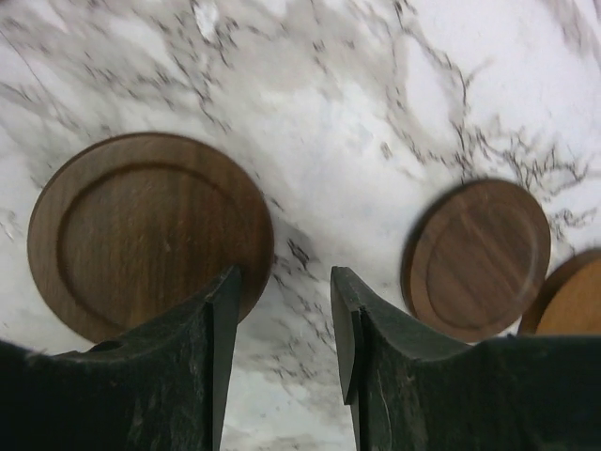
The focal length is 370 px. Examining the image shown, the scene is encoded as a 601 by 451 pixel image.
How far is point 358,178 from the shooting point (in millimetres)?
167

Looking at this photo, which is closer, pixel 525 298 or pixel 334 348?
pixel 334 348

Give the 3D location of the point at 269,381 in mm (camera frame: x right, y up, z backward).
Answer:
(-16, -74, -177)

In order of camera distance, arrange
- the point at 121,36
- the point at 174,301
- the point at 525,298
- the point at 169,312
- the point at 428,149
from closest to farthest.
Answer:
1. the point at 169,312
2. the point at 121,36
3. the point at 174,301
4. the point at 428,149
5. the point at 525,298

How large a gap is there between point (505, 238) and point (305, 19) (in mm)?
144

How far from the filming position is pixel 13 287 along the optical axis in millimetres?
137

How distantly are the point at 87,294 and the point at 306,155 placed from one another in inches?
4.06

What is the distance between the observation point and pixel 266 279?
16.1 centimetres

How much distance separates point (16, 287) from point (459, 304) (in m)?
0.198

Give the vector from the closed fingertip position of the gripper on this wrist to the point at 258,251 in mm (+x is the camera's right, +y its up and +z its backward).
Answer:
(-12, 8, -7)

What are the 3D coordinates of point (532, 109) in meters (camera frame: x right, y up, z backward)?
(0.117, 0.060, -0.186)

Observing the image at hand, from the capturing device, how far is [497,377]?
0.033 metres

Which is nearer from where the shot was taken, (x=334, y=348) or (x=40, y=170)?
(x=40, y=170)

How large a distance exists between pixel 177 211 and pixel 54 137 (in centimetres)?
4.9

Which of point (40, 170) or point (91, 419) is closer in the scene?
point (91, 419)

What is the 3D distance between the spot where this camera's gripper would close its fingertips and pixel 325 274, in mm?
30

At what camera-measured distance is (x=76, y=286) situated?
0.460 feet

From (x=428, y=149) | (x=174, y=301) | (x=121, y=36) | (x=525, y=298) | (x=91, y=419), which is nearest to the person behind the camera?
(x=91, y=419)

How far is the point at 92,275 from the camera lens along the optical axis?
0.461 feet

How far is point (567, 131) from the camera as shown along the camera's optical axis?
0.641ft

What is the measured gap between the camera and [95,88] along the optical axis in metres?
0.131

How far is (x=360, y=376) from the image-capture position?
0.077m

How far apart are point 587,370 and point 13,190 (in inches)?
6.43

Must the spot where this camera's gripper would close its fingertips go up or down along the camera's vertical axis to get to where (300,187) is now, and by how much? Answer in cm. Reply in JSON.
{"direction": "up", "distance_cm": 3.5}

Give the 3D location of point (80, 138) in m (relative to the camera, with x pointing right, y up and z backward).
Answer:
(-0.080, 0.032, -0.133)

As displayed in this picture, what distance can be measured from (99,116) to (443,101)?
5.73 inches

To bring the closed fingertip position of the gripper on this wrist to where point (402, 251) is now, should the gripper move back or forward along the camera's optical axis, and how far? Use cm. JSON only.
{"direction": "forward", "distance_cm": 3.3}
